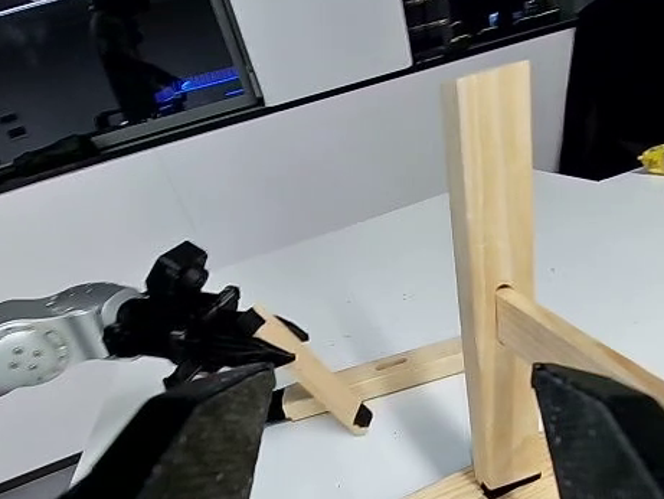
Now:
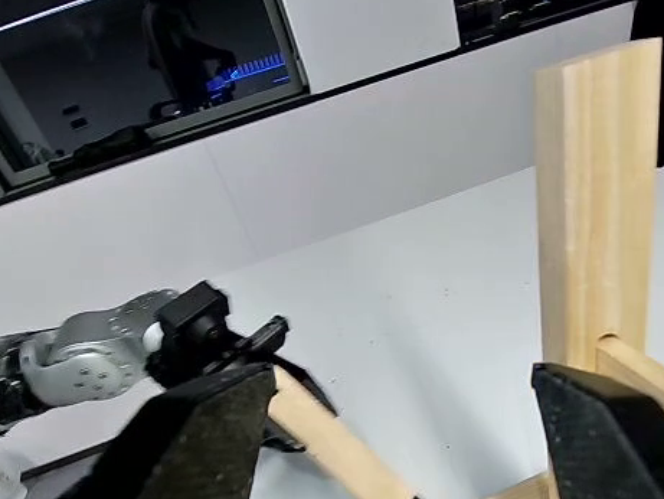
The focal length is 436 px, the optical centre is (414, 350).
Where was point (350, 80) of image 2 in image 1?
[306, 93]
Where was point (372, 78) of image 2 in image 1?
[328, 92]
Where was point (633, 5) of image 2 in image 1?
[572, 31]
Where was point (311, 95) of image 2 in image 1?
[266, 108]
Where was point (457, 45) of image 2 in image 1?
[409, 64]
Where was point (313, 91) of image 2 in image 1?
[268, 103]
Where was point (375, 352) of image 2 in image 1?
[339, 353]
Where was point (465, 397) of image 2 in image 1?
[429, 391]
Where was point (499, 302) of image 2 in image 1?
[457, 303]
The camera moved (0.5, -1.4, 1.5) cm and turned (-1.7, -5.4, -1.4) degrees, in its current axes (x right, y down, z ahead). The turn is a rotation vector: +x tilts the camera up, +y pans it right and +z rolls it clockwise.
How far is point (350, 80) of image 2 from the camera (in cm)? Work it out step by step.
Match in image 1: (306, 93)
Lens distortion: small
With the camera's turn undone = (306, 93) rotated by (1.7, 5.4, 1.4) degrees = (354, 78)
Parallax in x = 354 - 350 = 4 px, too small to triangulate
Depth ~ 124.2 cm
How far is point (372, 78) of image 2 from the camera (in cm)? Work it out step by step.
Match in image 1: (328, 92)
Lens distortion: small
With the camera's turn undone = (328, 92) rotated by (1.7, 5.4, 1.4) degrees = (375, 76)
Parallax in x = 375 - 372 = 3 px, too small to triangulate
Depth ~ 125.6 cm
